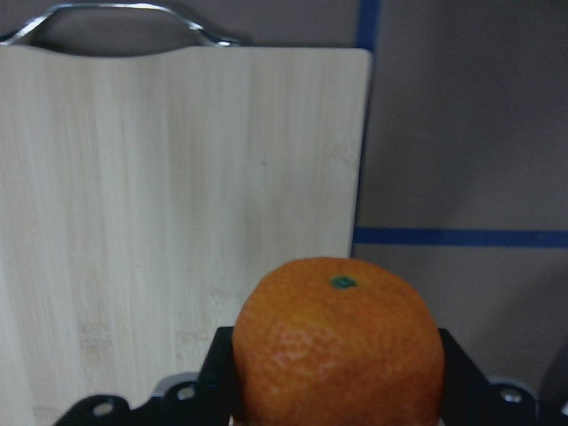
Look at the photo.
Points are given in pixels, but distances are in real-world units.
A straight line from the spot at (337, 136) to the spot at (406, 354) would be 11cm long.
Along the camera's viewing axis, the spot at (337, 136) is 19cm out.
Behind the spot at (264, 175), at a greater camera distance, sits the spot at (15, 358), by 4cm.
The range from the camera to the spot at (406, 354) is 12cm.
distance from the spot at (15, 358) to the spot at (170, 71) is roughly 20cm
